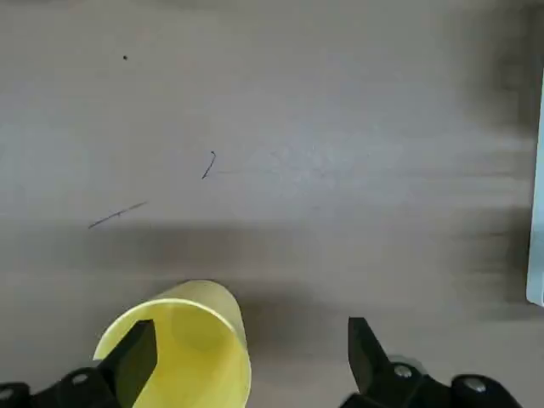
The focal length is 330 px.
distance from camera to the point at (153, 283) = 236 millimetres
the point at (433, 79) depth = 240 millimetres
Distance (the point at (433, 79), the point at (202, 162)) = 179 millimetres
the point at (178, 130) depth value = 234 millimetres
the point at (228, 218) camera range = 237 millimetres
